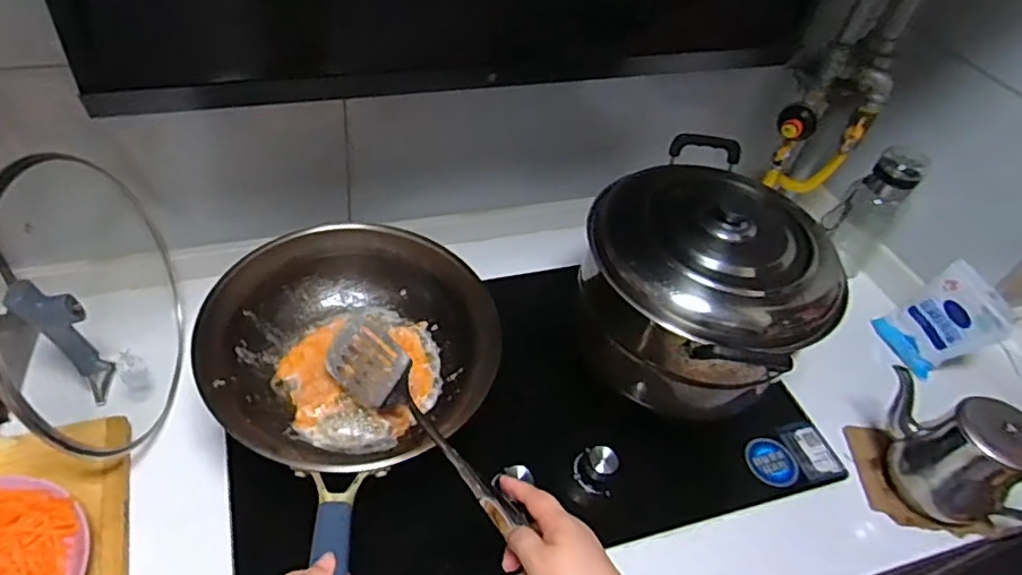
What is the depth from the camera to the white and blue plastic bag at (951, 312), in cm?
92.2
